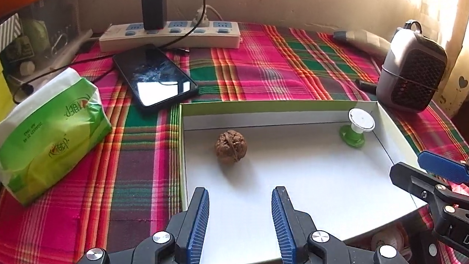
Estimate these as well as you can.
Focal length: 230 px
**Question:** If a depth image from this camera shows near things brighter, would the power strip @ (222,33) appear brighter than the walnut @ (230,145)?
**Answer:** no

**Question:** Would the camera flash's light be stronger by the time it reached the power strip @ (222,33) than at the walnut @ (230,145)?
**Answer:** no

